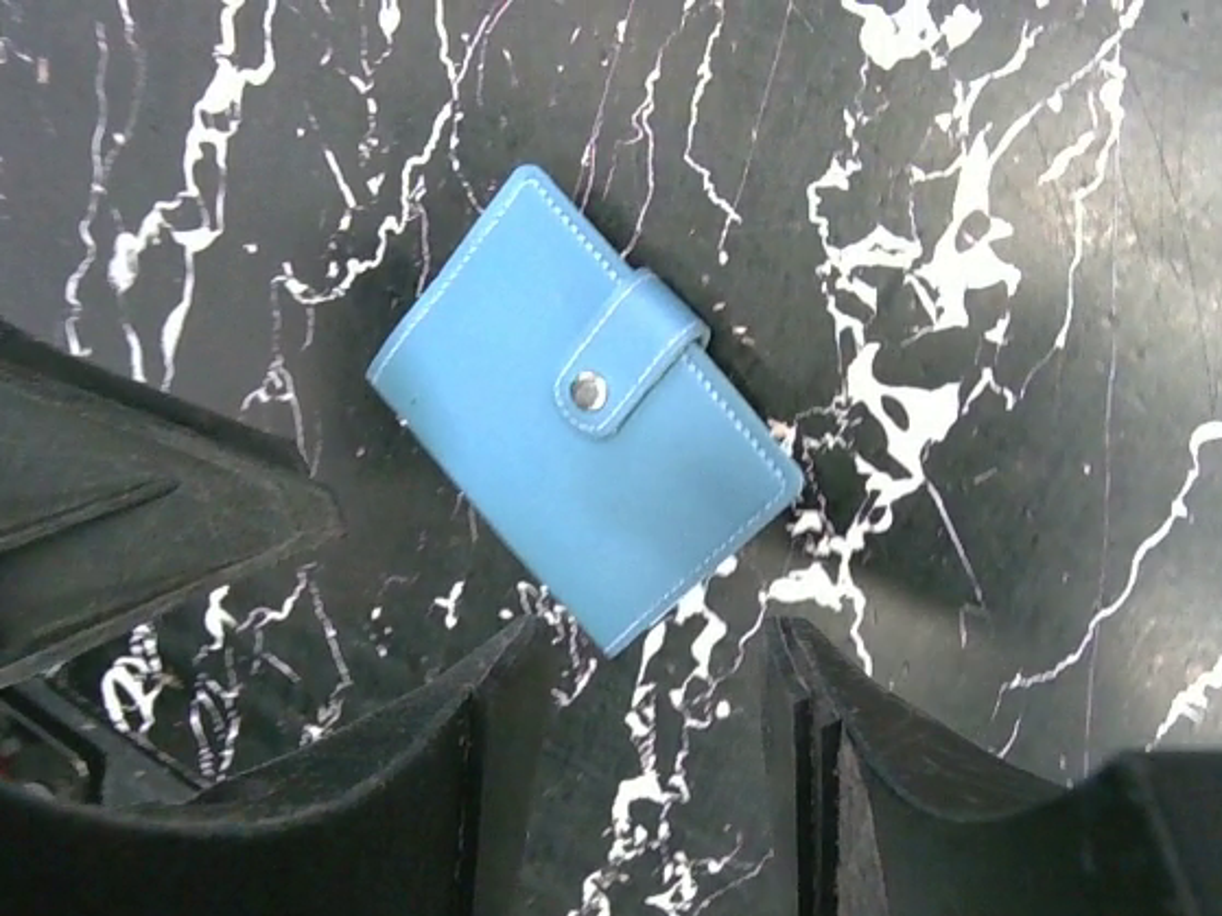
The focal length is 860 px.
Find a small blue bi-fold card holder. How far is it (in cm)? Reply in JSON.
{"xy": [551, 372], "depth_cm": 21.1}
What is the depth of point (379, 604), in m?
0.277
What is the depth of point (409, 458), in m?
0.258
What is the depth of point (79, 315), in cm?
29.5
